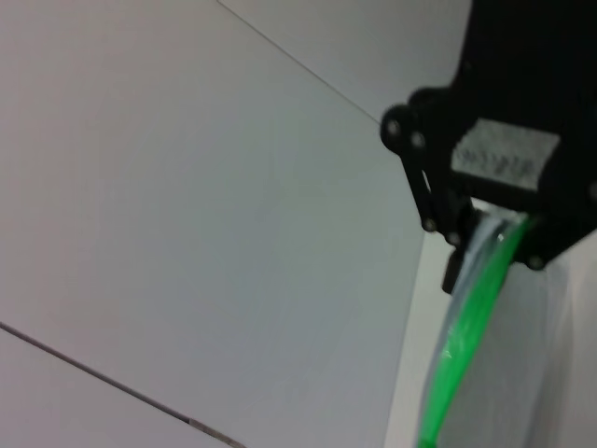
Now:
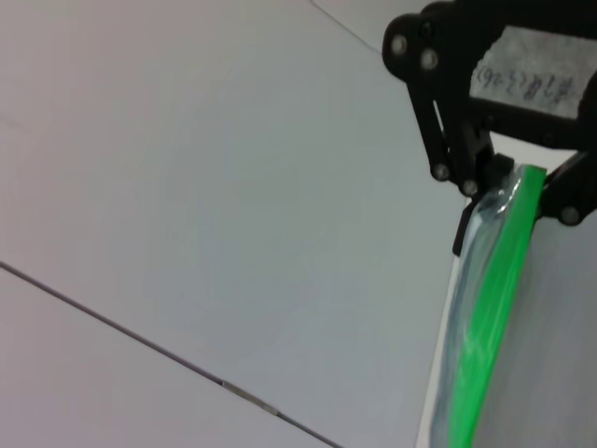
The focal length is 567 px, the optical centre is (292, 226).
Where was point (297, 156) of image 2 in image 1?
[281, 191]
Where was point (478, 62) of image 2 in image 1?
[457, 143]
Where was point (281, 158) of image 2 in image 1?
[266, 193]
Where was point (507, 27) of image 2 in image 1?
[480, 119]
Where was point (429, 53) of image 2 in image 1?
[418, 135]
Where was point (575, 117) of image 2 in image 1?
[535, 188]
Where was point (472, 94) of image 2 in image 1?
[453, 168]
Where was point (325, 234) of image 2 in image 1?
[308, 266]
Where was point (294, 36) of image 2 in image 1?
[277, 79]
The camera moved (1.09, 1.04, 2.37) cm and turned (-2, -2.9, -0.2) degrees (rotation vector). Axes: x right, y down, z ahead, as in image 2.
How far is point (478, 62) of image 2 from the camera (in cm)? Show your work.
In image 1: (457, 143)
Lens distortion: small
Without the rotation = (457, 143) rotated by (2, 2.9, 0.2) degrees = (490, 122)
Disparity in y = 122 - 62 = 60 px
Pixels from centre = 122 - 226 = -104 px
Depth = (focal length × move down - pixels from centre × move ahead) / disparity = (567 × 1.04 - (-104) × 2.37) / 60 = (589.68 - (-246.48)) / 60 = 836.16 / 60 = 13.9 cm
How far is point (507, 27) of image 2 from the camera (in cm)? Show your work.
In image 1: (480, 119)
Lens distortion: small
Without the rotation = (480, 119) rotated by (2, 2.9, 0.2) degrees = (514, 97)
Disparity in y = 97 - 27 = 70 px
Pixels from centre = 97 - 226 = -129 px
Depth = (focal length × move down - pixels from centre × move ahead) / disparity = (567 × 1.04 - (-129) × 2.37) / 70 = (589.68 - (-305.73)) / 70 = 895.41 / 70 = 12.8 cm
